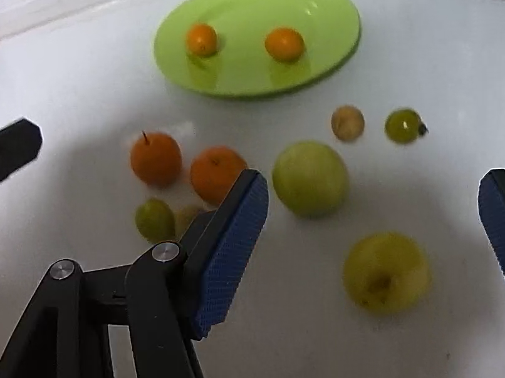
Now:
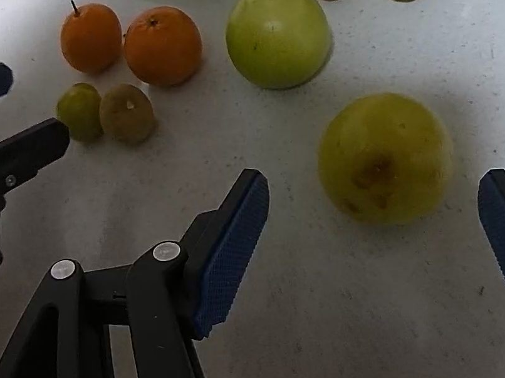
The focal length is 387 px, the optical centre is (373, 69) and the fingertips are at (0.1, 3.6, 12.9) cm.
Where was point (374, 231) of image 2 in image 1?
[378, 315]
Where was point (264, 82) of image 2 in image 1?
[301, 212]
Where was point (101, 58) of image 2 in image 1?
[166, 177]
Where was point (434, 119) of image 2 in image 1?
[425, 247]
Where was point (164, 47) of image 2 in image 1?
[225, 182]
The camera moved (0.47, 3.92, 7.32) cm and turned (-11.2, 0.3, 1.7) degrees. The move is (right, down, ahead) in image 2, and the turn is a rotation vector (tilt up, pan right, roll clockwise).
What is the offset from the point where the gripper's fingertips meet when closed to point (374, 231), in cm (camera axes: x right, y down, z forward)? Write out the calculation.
Same point in image 1: (378, 315)
Lens distortion: too large to triangulate
Depth ≈ 14.2 cm
Right of the camera ≈ 0.1 cm
Down from the camera ≈ 6.3 cm
From the fingertips = (right, down, depth) - fingertips = (0.1, 6.3, 14.2) - (0.1, 3.6, 12.9) = (0.0, 2.7, 1.3) cm
Is that point where the fingertips would close? no
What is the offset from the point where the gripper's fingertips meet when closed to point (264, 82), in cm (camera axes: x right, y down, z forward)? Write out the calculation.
Same point in image 1: (301, 212)
Lens distortion: too large to triangulate
Depth ≈ 17.0 cm
Right of the camera = (x - centre x) · depth / focal length = (264 - 373) · 17.0 / 387 = -4.8 cm
Down from the camera = (y - centre y) · depth / focal length = (82 - 69) · 17.0 / 387 = 0.6 cm
From the fingertips = (right, down, depth) - fingertips = (-4.8, 0.6, 17.0) - (0.1, 3.6, 12.9) = (-4.9, -3.0, 4.1) cm
Is that point where the fingertips would close? no
